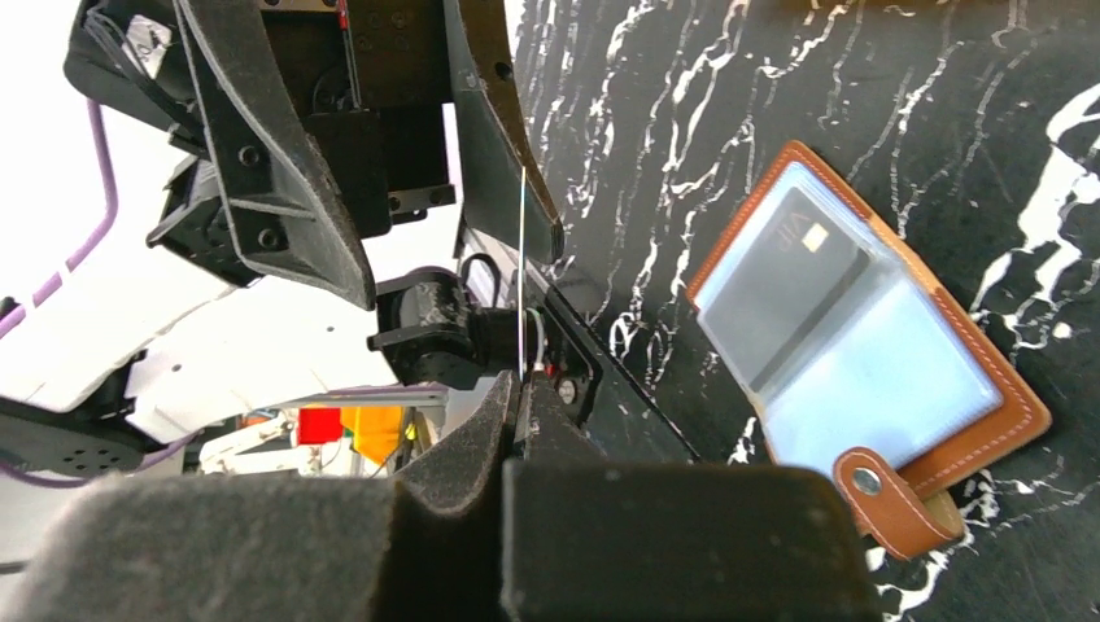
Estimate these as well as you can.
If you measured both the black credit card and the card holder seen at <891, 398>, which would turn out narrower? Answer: the black credit card
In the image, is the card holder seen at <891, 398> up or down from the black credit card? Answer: down
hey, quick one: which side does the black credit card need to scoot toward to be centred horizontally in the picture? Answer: left
